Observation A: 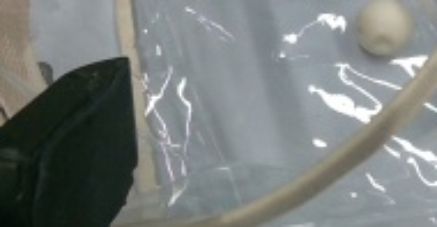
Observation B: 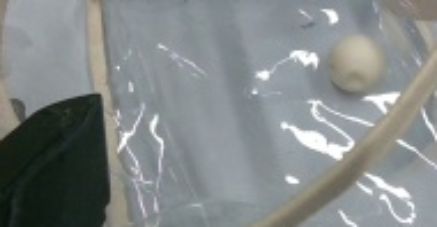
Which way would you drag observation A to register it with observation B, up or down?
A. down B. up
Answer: A.
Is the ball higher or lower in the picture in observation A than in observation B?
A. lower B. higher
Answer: B.
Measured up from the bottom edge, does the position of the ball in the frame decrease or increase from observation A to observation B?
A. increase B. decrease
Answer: B.
